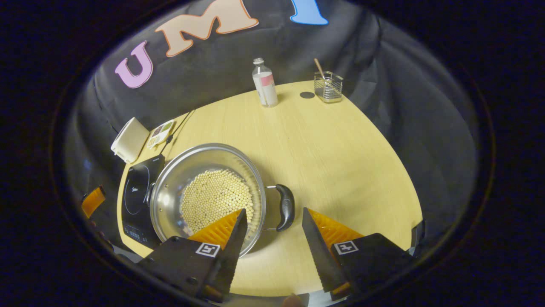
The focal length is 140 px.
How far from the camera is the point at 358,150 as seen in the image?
0.283 meters

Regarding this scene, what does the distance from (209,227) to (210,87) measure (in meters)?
0.602

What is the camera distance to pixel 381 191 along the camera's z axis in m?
0.215

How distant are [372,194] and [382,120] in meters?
0.577

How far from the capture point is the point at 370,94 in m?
0.510

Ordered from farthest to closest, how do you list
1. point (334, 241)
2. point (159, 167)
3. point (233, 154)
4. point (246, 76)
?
1. point (246, 76)
2. point (159, 167)
3. point (233, 154)
4. point (334, 241)

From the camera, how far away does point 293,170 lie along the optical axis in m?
0.285

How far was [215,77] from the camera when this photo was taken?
444 millimetres

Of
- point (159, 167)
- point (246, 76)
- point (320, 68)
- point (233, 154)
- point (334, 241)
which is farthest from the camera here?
point (246, 76)

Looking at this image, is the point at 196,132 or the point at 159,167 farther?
the point at 196,132

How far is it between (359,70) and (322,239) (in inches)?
30.18

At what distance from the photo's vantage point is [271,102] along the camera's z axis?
0.423m

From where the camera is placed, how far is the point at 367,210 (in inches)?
7.91

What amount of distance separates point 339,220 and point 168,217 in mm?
369

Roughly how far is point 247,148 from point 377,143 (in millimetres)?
345

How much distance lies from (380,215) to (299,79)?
2.071 ft

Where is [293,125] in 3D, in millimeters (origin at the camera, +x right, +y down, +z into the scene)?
(55, -97, 365)

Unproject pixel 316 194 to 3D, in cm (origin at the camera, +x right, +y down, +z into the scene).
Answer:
(8.4, 8.3, 24.5)

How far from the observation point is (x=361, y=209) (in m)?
0.206

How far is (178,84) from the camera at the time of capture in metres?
0.407

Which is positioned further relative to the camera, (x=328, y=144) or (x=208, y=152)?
(x=328, y=144)

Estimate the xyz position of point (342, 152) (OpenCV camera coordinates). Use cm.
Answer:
(16.1, -1.1, 28.8)

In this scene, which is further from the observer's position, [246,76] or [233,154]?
[246,76]
